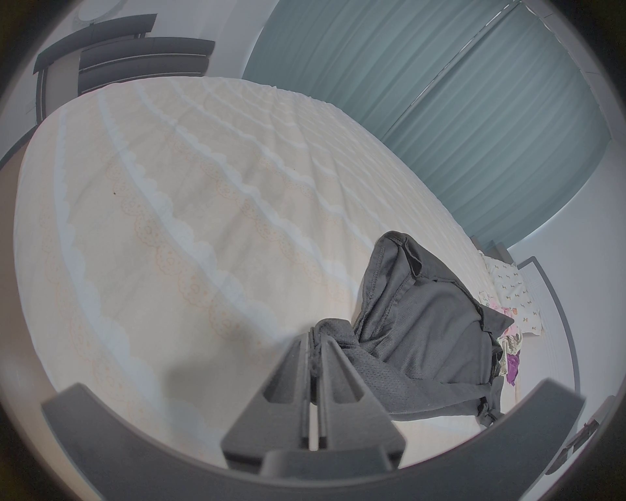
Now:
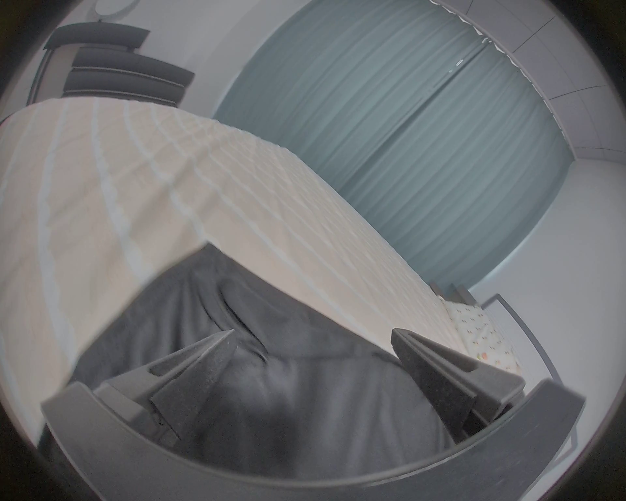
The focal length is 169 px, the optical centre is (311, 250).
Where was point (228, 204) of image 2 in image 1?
[340, 165]
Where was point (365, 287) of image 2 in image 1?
[428, 229]
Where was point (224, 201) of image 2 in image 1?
[337, 163]
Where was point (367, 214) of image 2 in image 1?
[412, 165]
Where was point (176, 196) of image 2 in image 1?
[314, 161]
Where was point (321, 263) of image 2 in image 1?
[401, 209]
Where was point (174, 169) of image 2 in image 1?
[294, 138]
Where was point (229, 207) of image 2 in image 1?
[342, 167]
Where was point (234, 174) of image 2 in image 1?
[325, 138]
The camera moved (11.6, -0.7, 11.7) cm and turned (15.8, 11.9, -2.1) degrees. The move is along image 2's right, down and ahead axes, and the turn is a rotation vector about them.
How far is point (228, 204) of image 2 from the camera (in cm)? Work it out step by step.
In image 1: (340, 165)
Lens distortion: too large to triangulate
Depth: about 23.2 cm
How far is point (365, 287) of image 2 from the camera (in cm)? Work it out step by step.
In image 1: (428, 229)
Lens distortion: too large to triangulate
Depth: about 35.1 cm
